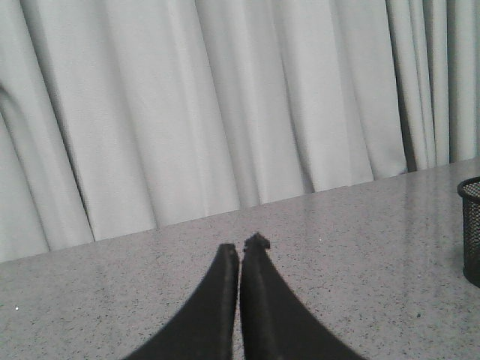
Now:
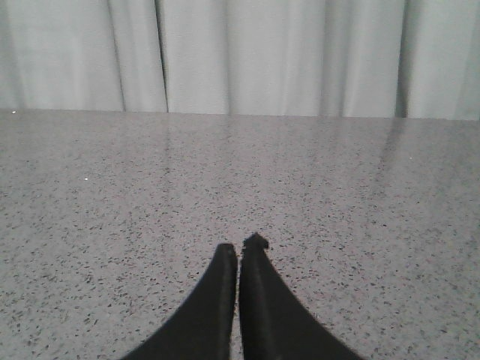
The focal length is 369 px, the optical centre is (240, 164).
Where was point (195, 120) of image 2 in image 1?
[123, 244]
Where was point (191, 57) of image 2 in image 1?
[109, 186]
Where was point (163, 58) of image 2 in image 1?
[81, 192]
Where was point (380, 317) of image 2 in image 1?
out of view
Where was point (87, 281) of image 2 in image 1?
out of view
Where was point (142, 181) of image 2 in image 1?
[75, 339]
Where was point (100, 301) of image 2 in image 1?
out of view
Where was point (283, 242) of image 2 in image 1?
out of view
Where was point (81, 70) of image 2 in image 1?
out of view
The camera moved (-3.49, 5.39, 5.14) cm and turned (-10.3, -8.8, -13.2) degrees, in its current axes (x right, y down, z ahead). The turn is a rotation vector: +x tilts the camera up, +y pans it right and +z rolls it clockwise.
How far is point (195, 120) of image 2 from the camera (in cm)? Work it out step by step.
Match in image 1: (123, 244)
Lens distortion: small
With the camera's turn undone = (123, 244) rotated by (10.3, 8.8, 13.2) degrees = (177, 154)
Disparity in y = 154 - 120 = 34 px
Pixels from centre = 154 - 164 = -10 px
Depth = (focal length * move down - pixels from centre * move ahead) / disparity = (369 * 5.39 - (-10) * 5.14) / 34 = (1988.91 - (-51.4)) / 34 = 2040.31 / 34 = 60.0 cm
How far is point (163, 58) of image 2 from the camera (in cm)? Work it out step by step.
Match in image 1: (81, 192)
Lens distortion: small
With the camera's turn undone = (81, 192) rotated by (10.3, 8.8, 13.2) degrees = (148, 97)
Disparity in y = 97 - 58 = 39 px
Pixels from centre = 97 - 164 = -67 px
Depth = (focal length * move down - pixels from centre * move ahead) / disparity = (369 * 5.39 - (-67) * 5.14) / 39 = (1988.91 - (-344.38)) / 39 = 2333.29 / 39 = 59.8 cm
